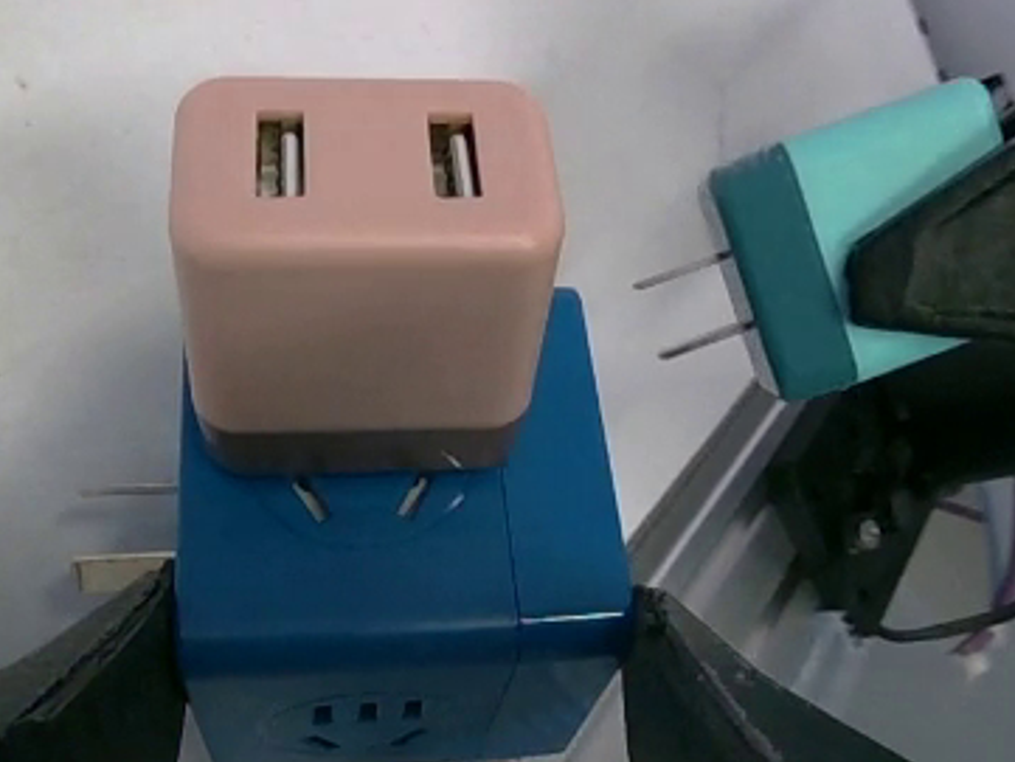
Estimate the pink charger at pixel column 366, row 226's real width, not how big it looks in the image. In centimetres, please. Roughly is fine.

Looks like 4 centimetres.

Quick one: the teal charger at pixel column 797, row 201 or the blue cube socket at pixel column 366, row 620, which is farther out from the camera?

The teal charger is the farther one.

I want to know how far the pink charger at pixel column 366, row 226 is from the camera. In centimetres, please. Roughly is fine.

11 centimetres from the camera.

